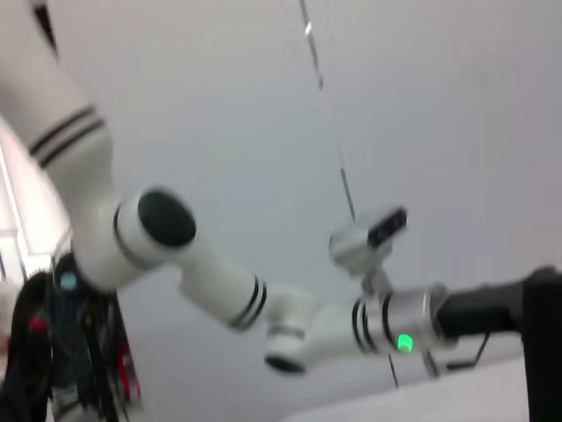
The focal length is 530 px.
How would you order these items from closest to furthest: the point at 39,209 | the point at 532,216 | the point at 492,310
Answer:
the point at 492,310
the point at 532,216
the point at 39,209

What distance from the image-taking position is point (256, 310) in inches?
20.62

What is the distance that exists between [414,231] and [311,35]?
0.34 meters

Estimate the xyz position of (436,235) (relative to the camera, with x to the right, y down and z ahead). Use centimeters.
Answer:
(23.1, 3.5, 82.4)

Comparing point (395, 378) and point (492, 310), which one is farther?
point (395, 378)

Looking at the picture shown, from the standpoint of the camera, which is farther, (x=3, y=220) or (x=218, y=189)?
(x=3, y=220)

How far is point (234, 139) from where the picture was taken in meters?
0.84

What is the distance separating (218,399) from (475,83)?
2.070 ft

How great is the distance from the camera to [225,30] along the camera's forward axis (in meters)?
0.83

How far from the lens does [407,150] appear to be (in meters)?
0.82

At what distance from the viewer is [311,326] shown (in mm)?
517

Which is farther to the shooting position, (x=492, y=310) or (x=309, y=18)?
(x=309, y=18)

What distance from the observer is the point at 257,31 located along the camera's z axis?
83.0cm

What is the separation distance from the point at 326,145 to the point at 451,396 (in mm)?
405

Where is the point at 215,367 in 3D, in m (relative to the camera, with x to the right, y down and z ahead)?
(-0.113, 0.246, 0.845)

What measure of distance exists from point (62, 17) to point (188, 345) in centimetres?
55.6

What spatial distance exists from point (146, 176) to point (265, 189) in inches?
7.55

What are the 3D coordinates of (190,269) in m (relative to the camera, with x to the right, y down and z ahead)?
(-0.089, 0.053, 0.490)

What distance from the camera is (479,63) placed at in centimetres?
81.4

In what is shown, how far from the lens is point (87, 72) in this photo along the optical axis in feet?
2.79

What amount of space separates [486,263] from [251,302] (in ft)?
1.49

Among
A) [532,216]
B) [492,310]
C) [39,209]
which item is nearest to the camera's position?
[492,310]

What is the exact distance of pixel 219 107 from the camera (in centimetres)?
83.8
